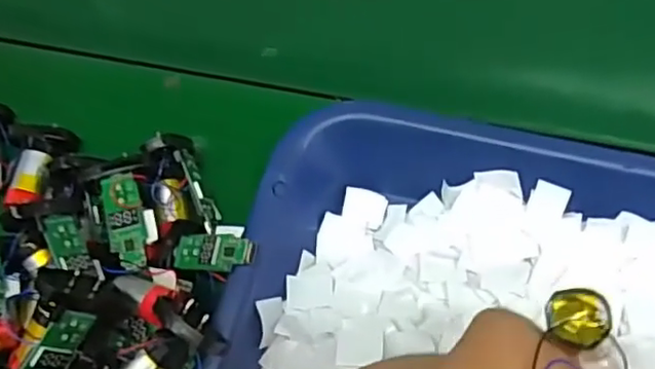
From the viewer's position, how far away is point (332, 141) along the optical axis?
0.289m

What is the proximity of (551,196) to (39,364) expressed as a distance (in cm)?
22.0

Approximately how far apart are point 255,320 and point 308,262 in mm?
39

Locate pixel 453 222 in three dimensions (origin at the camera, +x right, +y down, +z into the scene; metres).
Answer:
(0.058, 0.018, 0.286)

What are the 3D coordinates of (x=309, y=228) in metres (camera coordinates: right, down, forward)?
(-0.007, 0.021, 0.289)

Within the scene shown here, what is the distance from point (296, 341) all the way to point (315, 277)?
3.1 centimetres

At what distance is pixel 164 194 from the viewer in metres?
0.302

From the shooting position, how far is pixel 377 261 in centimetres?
28.1

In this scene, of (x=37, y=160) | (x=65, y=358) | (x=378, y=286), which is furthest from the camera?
(x=37, y=160)

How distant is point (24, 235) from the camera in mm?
264

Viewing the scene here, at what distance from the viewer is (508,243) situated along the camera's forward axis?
27.8 centimetres

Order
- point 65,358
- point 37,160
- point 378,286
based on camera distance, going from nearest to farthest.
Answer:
1. point 65,358
2. point 378,286
3. point 37,160

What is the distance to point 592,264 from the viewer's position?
0.267 meters

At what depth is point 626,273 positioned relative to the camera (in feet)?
0.865

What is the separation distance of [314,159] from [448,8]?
25.4 centimetres

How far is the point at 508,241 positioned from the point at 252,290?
0.114m

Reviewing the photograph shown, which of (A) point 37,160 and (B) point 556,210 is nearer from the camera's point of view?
(B) point 556,210

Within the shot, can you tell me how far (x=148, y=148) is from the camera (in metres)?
0.301

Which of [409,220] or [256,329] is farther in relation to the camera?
[409,220]

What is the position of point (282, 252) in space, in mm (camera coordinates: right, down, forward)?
(-18, 30, 277)

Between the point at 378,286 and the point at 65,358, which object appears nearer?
the point at 65,358

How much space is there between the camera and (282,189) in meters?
0.280

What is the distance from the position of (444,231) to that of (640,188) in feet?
0.279
